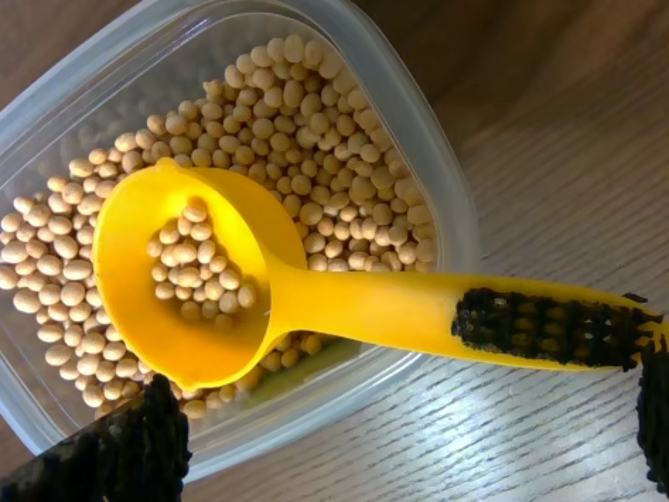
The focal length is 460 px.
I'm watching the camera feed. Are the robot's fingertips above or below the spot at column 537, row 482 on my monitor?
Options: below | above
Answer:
above
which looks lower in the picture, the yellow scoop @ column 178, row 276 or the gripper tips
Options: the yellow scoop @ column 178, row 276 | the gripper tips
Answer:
the gripper tips
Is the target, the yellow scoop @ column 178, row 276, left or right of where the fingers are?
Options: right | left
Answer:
left
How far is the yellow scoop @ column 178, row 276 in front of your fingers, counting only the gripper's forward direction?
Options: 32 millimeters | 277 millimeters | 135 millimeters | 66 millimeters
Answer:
66 millimeters
